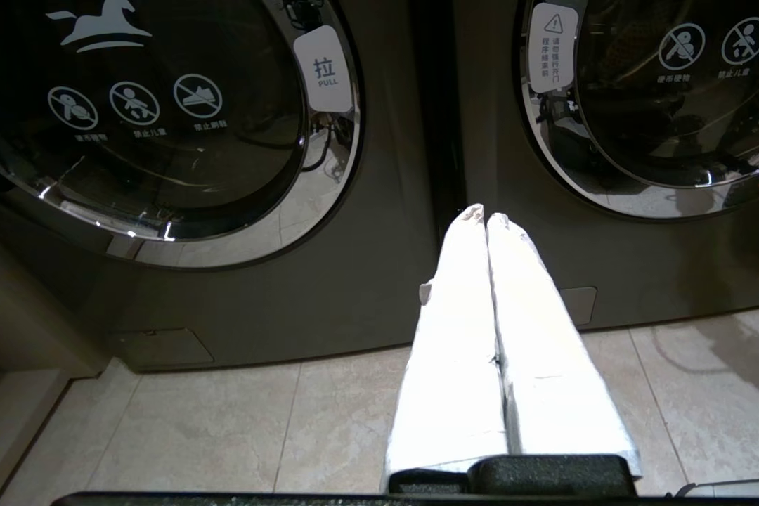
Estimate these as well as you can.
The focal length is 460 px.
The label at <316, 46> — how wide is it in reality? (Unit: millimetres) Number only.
53
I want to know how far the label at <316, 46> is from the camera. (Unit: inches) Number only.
20.5
